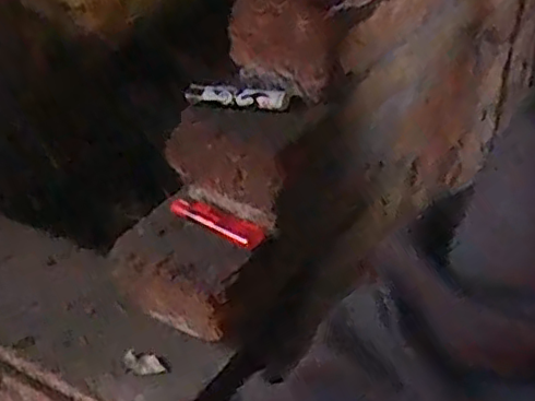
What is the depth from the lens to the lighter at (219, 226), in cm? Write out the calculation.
Opposite edges: (171, 202), (264, 241)
Real span across the line of sight ≈ 7.6 cm
Span in pixels = √((264 - 171)² + (241 - 202)²) = 101 px
Focal length ≈ 690 px
Depth = focal length × real span / span in pixels = 690 × 7.6 / 101 = 51.9 cm
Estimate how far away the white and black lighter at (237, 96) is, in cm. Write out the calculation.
Opposite edges: (184, 93), (290, 101)
Real span across the line of sight ≈ 8.3 cm
Span in pixels = √((290 - 184)² + (101 - 93)²) = 106 px
Depth = focal length × real span / span in pixels = 690 × 8.3 / 106 = 54.0 cm
